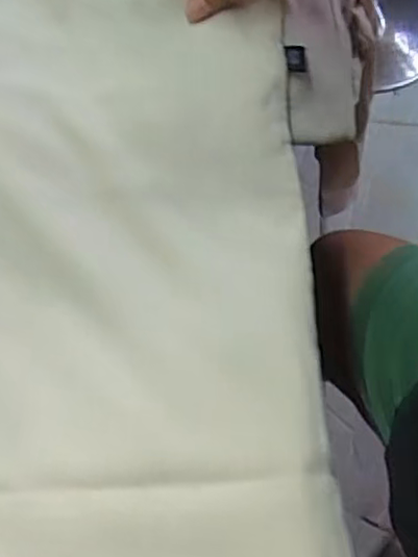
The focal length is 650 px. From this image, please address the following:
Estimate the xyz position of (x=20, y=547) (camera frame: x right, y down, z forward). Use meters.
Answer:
(-0.083, 0.117, 0.290)

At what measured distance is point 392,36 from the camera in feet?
4.43

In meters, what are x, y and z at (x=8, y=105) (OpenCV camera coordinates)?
(-0.111, -0.096, 0.348)

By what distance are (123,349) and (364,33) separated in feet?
0.90

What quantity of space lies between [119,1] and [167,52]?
0.156ft

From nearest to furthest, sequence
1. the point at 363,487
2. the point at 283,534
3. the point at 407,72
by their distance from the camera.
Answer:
1. the point at 283,534
2. the point at 363,487
3. the point at 407,72

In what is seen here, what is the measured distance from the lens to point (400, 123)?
1286mm

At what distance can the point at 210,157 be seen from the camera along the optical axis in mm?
360

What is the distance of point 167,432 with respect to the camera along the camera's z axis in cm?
31.1

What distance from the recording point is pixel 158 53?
366 mm

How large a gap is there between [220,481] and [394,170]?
3.439 ft

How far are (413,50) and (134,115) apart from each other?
1187 millimetres

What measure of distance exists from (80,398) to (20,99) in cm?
16.9

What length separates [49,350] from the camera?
0.32 m

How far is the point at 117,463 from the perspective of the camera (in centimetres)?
30.7

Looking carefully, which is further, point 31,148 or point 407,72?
point 407,72

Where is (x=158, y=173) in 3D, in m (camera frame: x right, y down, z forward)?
(-0.028, -0.059, 0.357)

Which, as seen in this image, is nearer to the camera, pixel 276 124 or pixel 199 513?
pixel 199 513

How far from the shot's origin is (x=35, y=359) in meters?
0.32

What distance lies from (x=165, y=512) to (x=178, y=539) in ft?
0.04

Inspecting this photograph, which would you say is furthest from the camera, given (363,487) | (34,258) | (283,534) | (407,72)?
(407,72)

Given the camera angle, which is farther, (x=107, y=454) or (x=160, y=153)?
(x=160, y=153)

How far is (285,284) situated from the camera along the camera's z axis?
0.34 meters
